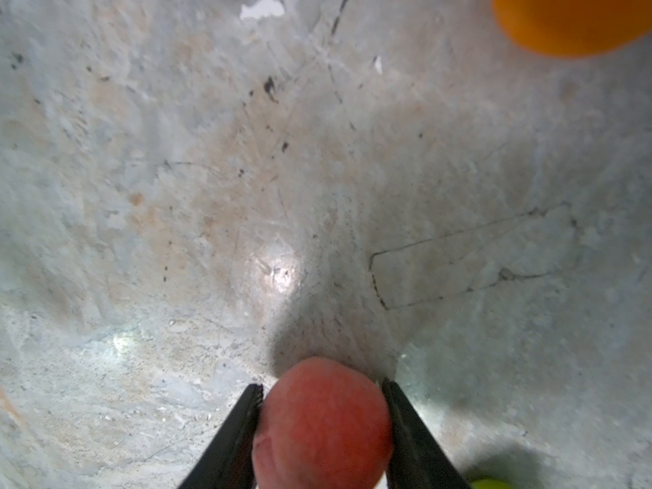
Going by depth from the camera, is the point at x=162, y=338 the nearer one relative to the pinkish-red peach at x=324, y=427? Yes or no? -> no
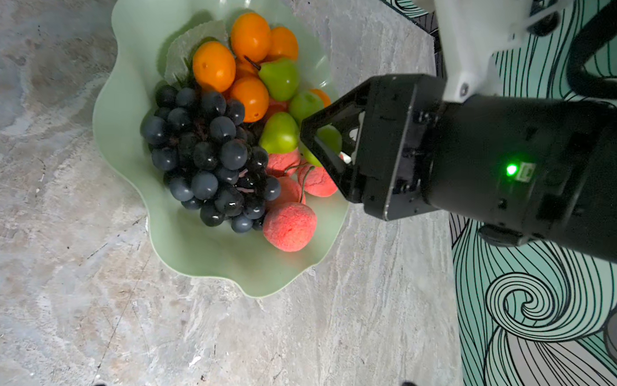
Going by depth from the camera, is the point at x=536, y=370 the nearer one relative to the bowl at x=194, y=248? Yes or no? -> no
